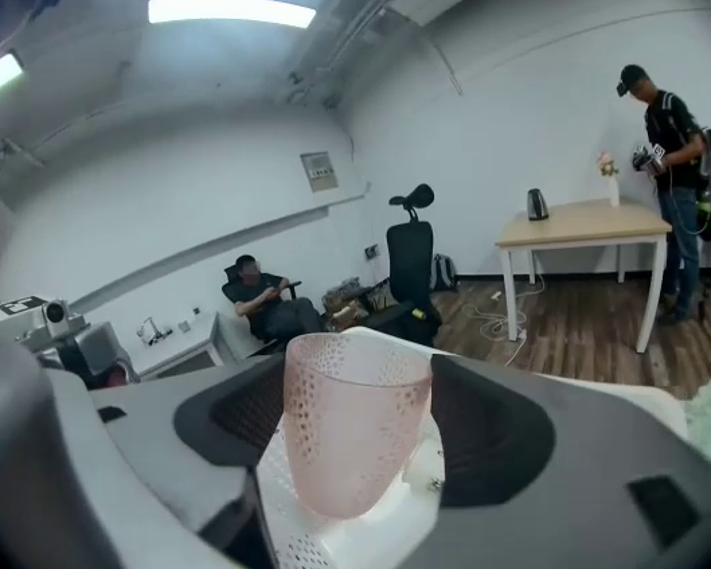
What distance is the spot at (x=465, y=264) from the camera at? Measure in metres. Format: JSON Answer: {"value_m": 2.381}
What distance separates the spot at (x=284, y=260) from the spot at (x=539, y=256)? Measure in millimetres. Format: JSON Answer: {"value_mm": 2961}
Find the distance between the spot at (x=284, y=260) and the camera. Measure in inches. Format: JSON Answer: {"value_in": 99.3}
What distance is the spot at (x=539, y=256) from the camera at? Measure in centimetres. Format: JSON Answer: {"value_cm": 165.8}
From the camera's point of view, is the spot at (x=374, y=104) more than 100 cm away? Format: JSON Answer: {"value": true}
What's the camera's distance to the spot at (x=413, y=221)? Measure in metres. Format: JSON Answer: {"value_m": 1.185}
